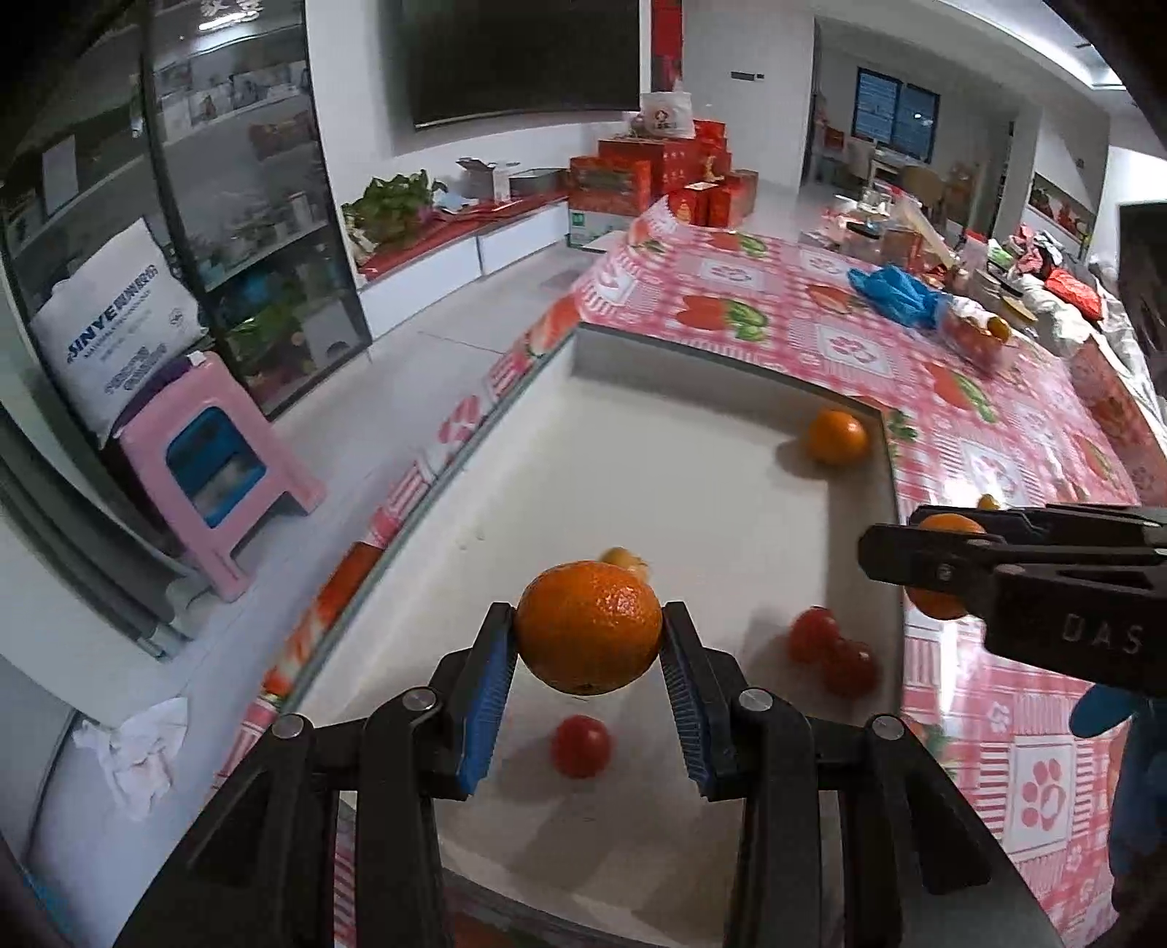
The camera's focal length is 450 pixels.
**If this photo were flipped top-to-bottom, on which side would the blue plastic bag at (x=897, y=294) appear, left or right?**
right

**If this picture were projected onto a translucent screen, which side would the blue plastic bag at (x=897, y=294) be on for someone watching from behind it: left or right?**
left

